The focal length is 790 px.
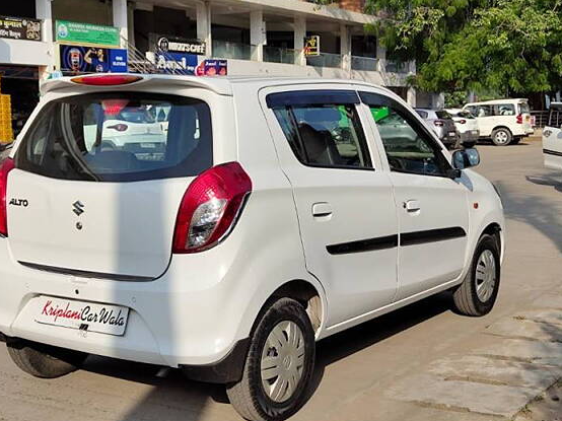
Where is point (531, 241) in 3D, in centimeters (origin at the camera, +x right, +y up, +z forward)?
(309, -39, 982)

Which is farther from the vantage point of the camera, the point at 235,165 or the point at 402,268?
the point at 402,268

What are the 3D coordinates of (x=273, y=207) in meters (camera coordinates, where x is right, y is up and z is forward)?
(-0.04, 0.02, 3.99)

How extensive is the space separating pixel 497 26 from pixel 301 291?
32.2 metres

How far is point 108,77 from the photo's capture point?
13.7ft

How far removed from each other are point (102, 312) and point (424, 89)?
35.3 metres

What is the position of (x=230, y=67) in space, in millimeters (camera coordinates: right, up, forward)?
(-2263, 6443, 35513)

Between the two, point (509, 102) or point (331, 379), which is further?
point (509, 102)

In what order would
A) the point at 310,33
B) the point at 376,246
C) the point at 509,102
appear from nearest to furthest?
the point at 376,246 < the point at 509,102 < the point at 310,33

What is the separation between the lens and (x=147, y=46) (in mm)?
35999

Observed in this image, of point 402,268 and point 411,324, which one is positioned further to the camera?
point 411,324

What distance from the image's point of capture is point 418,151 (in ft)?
18.1

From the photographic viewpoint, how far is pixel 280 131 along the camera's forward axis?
425 centimetres

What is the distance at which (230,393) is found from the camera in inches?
157

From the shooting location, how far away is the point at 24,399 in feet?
14.7

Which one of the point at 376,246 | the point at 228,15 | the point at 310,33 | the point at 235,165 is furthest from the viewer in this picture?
the point at 310,33

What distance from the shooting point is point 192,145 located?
3.92 m

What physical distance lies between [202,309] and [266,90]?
51.2 inches

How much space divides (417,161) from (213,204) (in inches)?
84.9

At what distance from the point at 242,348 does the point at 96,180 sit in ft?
3.73

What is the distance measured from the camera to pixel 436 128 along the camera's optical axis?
28969 mm

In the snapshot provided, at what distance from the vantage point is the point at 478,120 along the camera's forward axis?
33.1m

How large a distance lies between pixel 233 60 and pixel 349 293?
32360 millimetres
